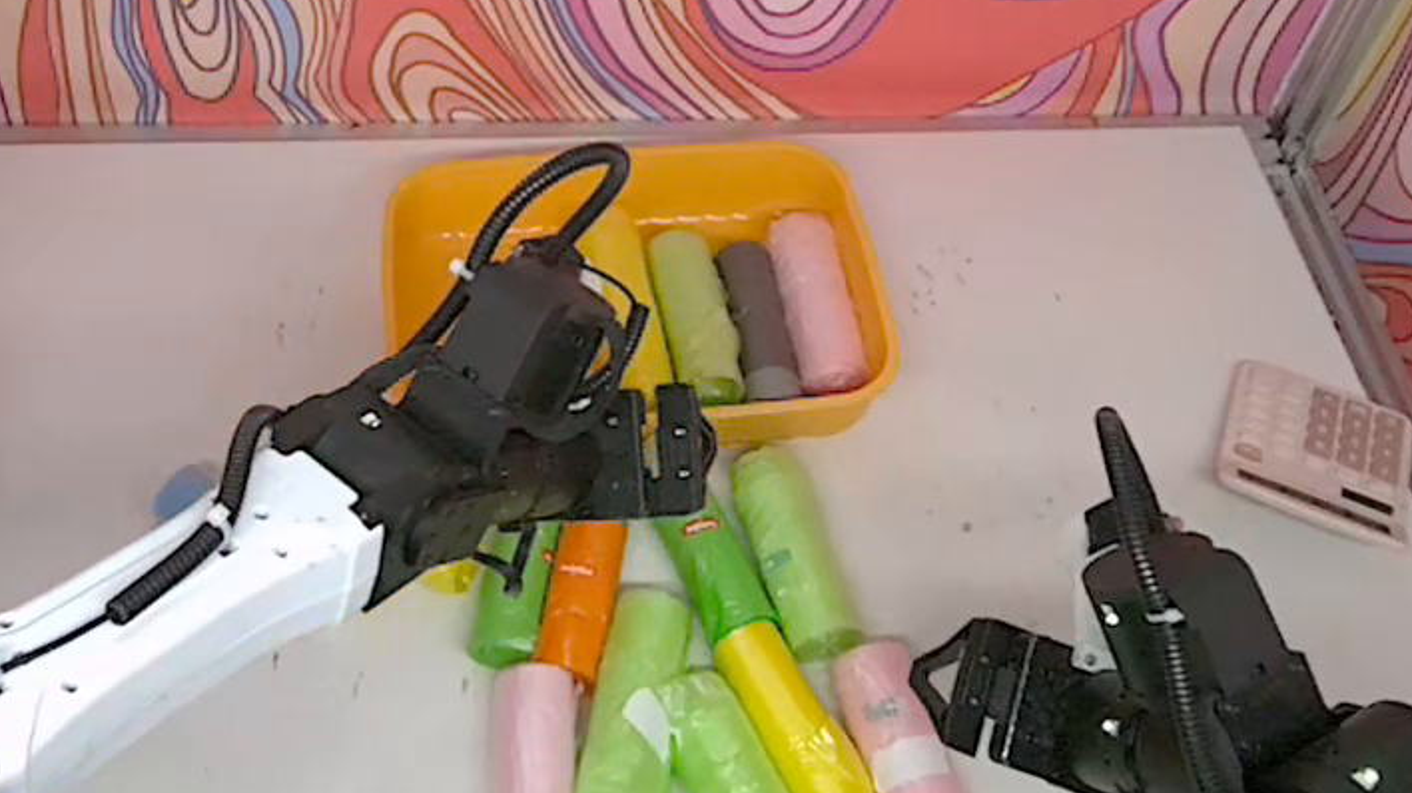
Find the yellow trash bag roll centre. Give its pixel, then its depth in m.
(788, 718), 0.872 m
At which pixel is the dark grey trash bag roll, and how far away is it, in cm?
(752, 295), 106.8 cm
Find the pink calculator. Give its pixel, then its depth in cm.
(1349, 461), 99.9 cm
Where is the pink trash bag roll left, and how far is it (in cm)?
(535, 712), 86.8 cm
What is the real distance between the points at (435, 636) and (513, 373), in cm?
35.9
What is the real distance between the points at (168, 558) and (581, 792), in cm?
40.9
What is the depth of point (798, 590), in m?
0.914
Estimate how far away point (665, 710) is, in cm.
86.5
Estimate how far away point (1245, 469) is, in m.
0.986
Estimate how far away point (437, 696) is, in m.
0.915
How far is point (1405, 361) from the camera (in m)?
1.133
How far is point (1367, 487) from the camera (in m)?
0.985
